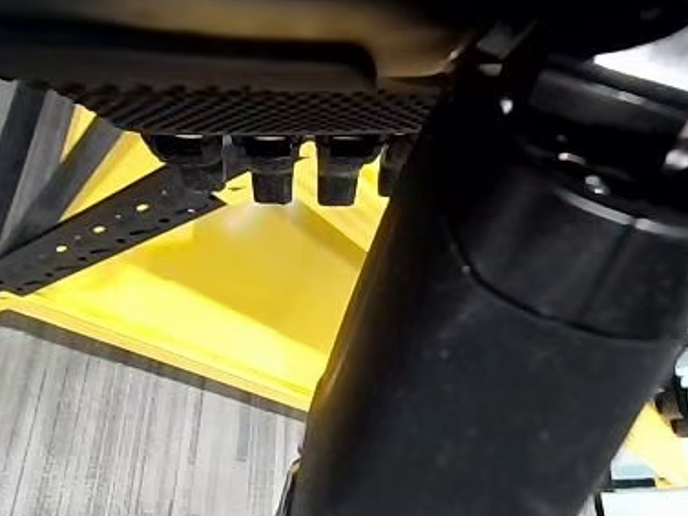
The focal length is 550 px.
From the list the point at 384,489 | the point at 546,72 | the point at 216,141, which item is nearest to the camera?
the point at 546,72

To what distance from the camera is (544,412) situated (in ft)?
0.230

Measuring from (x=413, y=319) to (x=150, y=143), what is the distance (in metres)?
0.077

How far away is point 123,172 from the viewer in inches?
17.57

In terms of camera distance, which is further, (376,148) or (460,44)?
(376,148)

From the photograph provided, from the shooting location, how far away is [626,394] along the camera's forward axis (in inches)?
2.72

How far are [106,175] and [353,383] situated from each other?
16.87 inches

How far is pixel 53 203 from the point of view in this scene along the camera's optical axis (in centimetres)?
46.9

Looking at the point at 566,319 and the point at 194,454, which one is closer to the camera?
the point at 566,319

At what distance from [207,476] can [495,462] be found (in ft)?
2.998

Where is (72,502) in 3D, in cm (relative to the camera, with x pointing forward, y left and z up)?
(70.8, 35.4, -31.8)

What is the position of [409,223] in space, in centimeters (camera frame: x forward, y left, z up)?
(7.0, -0.8, 0.4)

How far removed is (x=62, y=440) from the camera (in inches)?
28.16

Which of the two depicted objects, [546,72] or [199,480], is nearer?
[546,72]

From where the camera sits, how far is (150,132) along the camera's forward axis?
8.6 cm

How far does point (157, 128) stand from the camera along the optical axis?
0.083m

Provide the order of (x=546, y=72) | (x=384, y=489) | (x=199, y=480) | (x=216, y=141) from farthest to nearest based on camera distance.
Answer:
(x=199, y=480) > (x=216, y=141) > (x=384, y=489) > (x=546, y=72)

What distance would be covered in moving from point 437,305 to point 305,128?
3.4cm

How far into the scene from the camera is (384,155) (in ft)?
0.475

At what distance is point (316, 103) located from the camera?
0.077 m

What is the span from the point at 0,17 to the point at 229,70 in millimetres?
25

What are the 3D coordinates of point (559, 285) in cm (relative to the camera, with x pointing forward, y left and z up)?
(6.2, -2.3, -0.3)

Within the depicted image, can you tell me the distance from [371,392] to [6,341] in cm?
74.9
